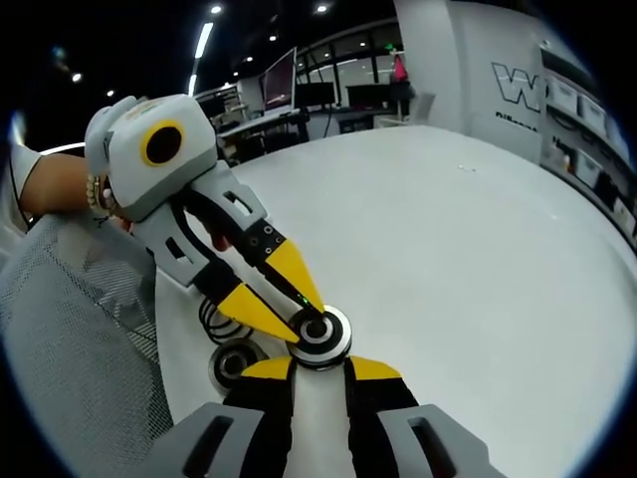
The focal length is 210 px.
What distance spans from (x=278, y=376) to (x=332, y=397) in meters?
0.049

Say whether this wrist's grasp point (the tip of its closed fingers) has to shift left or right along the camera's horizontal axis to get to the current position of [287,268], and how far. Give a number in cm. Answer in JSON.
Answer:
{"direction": "left", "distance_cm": 2.4}

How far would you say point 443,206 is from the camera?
0.803ft

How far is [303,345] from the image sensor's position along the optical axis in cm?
11.6

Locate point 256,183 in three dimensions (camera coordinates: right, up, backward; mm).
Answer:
(-124, 132, -373)

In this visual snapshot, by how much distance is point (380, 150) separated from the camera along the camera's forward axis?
45.5 cm

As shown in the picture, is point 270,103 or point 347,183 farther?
point 270,103

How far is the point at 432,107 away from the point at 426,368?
215.1cm

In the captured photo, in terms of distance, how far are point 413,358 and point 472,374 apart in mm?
47

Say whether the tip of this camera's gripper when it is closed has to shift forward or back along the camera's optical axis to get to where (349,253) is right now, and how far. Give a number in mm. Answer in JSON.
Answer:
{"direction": "forward", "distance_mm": 73}

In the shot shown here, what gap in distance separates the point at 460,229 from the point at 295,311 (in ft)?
0.663

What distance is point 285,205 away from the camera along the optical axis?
0.942 feet

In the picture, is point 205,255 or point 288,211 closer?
point 205,255

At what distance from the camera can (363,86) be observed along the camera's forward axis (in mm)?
2337

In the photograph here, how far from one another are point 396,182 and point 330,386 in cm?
30.0

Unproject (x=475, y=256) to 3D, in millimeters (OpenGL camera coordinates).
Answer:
(156, -3, -173)

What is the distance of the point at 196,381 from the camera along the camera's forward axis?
4.49 inches

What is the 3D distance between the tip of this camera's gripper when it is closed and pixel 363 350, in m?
0.024

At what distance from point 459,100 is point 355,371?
2287mm

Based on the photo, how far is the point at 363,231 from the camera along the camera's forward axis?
0.222 m

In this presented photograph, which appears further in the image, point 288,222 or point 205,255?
point 288,222

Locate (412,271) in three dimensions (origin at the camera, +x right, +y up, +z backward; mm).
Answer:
(80, -16, -172)

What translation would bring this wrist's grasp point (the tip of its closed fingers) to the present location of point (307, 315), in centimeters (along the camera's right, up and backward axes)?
(-1.3, 2.2, -0.4)

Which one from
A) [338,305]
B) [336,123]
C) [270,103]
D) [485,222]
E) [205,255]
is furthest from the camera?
[336,123]

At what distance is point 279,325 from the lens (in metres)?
0.114

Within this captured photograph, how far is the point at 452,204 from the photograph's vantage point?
0.811 feet

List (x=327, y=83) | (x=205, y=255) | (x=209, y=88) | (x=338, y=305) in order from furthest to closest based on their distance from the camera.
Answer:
(x=209, y=88)
(x=327, y=83)
(x=338, y=305)
(x=205, y=255)
